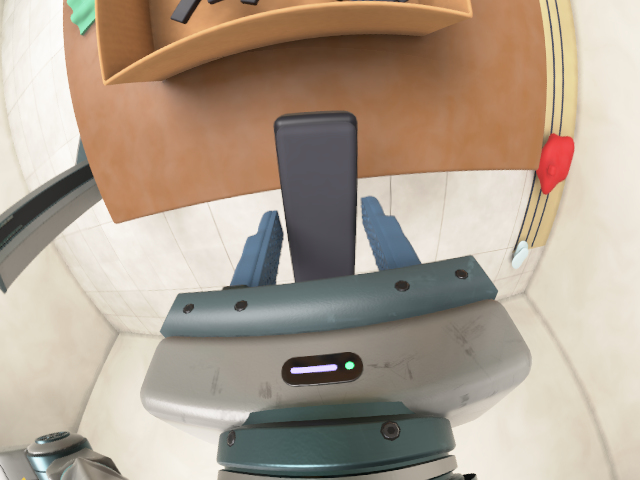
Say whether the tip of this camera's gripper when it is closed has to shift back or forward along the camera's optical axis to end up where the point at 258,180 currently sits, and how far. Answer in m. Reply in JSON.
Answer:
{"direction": "forward", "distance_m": 0.151}

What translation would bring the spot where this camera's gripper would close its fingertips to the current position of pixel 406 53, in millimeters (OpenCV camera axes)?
(104, -209, 59)

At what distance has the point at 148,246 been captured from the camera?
4.165 ft

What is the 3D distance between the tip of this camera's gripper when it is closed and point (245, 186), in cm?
19.4

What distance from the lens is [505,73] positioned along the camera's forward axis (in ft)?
0.719

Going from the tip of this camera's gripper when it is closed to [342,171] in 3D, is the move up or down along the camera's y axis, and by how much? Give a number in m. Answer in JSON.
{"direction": "up", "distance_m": 0.023}

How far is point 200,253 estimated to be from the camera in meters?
1.306

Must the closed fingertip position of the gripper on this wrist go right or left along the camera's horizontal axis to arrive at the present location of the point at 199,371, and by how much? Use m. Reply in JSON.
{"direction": "left", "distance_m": 0.032}

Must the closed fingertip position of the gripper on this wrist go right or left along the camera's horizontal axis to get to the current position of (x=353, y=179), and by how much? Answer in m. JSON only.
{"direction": "right", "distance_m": 0.019}

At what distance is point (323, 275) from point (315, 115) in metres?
0.111

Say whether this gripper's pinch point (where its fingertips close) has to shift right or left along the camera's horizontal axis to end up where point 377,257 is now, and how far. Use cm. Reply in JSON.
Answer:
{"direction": "right", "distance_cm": 2.8}

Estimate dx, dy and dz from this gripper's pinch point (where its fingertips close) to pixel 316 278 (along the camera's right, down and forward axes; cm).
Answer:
(-0.3, 4.5, 1.8)

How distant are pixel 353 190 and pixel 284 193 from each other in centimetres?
4.2

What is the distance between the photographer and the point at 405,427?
0.034 m

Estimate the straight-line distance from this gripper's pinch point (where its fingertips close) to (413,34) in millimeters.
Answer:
253

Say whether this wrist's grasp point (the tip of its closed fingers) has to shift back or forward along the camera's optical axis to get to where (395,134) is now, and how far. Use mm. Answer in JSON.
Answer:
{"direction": "forward", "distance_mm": 120}

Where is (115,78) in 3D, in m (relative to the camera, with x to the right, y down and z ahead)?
(-0.188, -0.148, 0.133)

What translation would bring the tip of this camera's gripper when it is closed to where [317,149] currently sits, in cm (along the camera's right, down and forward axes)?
(-0.2, -3.4, -3.4)

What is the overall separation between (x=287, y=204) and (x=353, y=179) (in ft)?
0.140

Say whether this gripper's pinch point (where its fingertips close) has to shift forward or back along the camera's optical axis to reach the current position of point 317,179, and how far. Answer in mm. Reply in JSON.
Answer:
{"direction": "back", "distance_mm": 24}
